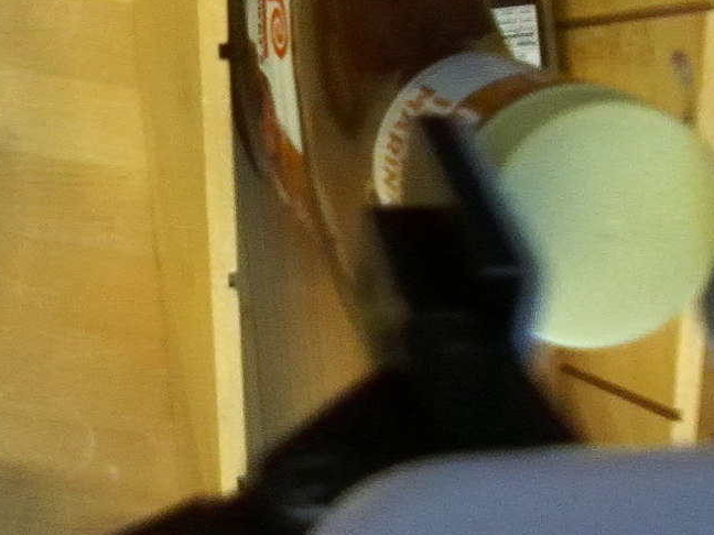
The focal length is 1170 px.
Operator: Could you estimate how far the spot at (538,396) is from the camera in cm? No need to be exact. Format: JSON
Robot: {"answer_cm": 11}
Operator: what depth is the spot at (321,504) at
[cm] No need to be exact. Format: JSON
Robot: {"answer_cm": 10}
Operator: Is it the spot at (585,203) or the spot at (227,155) that's closer to the camera? Format: JSON
Robot: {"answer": "spot at (585,203)"}
Operator: Please compare the spot at (701,467) and the spot at (224,216) and say which is nearer to the camera. Format: JSON
Robot: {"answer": "spot at (701,467)"}
Operator: what is distance of the spot at (285,54) to the camera
[cm] No need to be exact. Format: JSON
Robot: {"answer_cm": 25}
Operator: Measure the straight-line distance from the spot at (224,216) to the spot at (538,396). [cm] No need to be exact. Format: JSON
Robot: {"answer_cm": 19}
Operator: Determine the distance from the spot at (701,467) to the spot at (227,155). [cm] No need to be exact. Format: JSON
Robot: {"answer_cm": 22}
Operator: If I drew a straight line from the spot at (321,504) to the spot at (585,203), how long would it be in cm? No need to be exact. Format: JSON
Robot: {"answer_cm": 6}
